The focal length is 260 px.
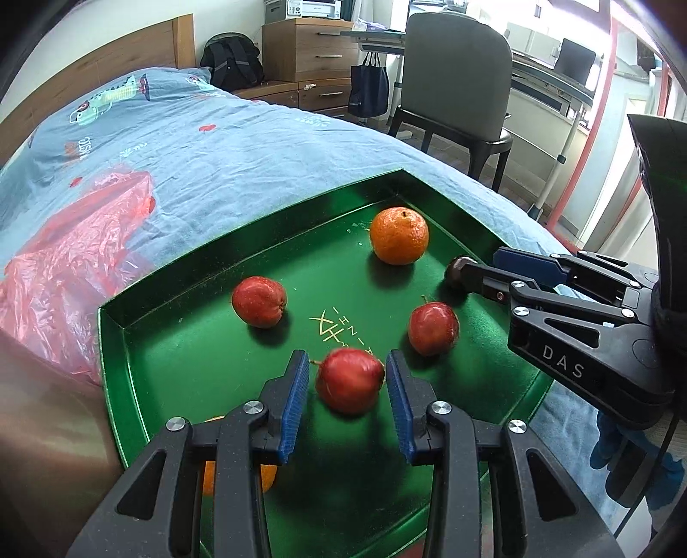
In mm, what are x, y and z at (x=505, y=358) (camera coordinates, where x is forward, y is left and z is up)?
(159, -115, -49)

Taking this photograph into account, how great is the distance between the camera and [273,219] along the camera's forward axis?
0.641 ft

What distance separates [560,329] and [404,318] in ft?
0.358

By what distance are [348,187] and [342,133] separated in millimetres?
224

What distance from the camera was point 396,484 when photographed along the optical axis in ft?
0.373

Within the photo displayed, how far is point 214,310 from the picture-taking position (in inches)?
6.82

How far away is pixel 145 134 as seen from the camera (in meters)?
0.457

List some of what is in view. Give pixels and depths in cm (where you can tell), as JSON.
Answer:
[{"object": "crumpled red plastic bag", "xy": [73, 256]}, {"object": "green tray", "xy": [180, 344], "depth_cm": 15.6}, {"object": "orange", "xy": [399, 236], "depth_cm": 17.9}, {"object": "dark plum", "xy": [454, 274], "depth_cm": 18.3}, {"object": "small red apple", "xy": [349, 382], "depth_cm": 11.9}]

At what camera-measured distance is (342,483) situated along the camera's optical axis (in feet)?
0.376

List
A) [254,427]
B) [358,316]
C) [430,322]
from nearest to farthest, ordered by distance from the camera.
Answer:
[254,427] → [430,322] → [358,316]

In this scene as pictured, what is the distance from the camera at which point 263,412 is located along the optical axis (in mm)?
75

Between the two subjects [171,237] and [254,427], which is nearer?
[254,427]

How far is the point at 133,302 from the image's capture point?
0.153 meters

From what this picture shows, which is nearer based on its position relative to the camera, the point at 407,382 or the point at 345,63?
the point at 407,382

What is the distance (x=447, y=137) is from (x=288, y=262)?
87.5cm

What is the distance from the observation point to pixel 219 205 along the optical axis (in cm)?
24.0

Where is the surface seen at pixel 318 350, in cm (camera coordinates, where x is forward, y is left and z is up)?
(16.1, 1.6, -3.8)

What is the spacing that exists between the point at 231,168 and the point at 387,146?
0.220 meters
